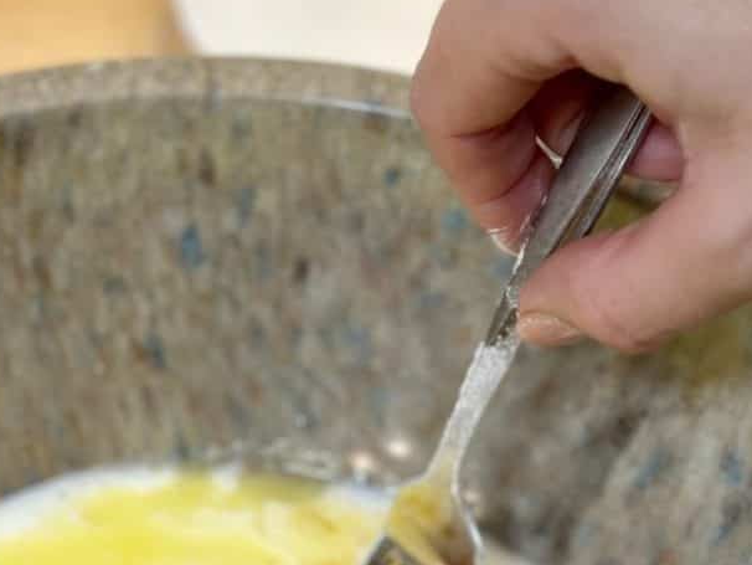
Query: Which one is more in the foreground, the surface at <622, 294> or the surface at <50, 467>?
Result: the surface at <622, 294>
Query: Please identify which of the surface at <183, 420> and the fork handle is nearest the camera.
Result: the fork handle
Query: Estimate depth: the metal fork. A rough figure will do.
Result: about 527 mm
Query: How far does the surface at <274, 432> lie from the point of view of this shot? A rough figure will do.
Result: about 564 mm
